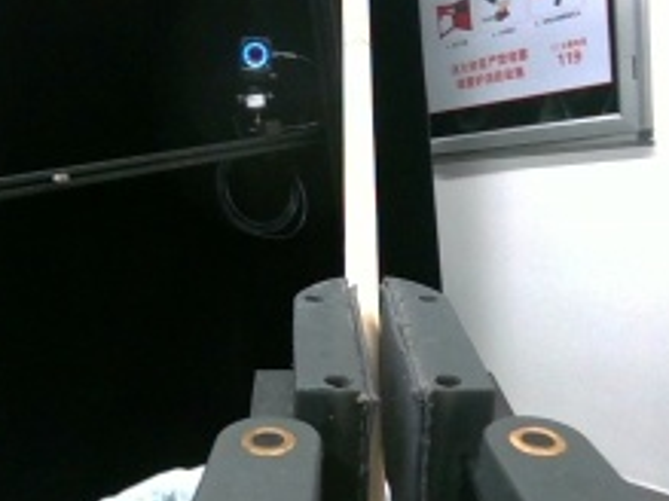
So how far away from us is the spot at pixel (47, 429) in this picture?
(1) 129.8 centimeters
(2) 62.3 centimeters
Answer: 1
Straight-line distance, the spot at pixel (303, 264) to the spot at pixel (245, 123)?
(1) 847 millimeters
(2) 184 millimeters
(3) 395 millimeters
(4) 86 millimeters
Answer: 3
